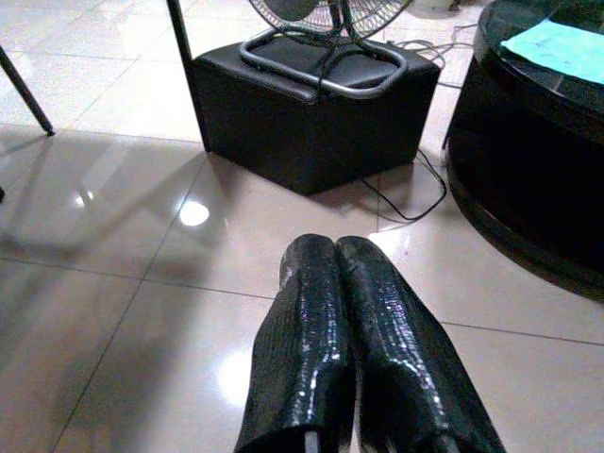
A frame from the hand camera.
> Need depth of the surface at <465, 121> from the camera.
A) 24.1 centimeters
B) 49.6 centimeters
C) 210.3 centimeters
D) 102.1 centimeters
D
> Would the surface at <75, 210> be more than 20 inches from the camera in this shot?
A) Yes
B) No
A
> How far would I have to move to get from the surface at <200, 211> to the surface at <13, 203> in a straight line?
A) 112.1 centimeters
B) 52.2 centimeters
B
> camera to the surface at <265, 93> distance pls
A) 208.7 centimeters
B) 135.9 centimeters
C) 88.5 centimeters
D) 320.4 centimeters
C
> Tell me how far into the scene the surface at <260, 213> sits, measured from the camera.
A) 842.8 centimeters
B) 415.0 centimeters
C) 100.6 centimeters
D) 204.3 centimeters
C
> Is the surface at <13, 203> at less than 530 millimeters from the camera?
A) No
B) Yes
A
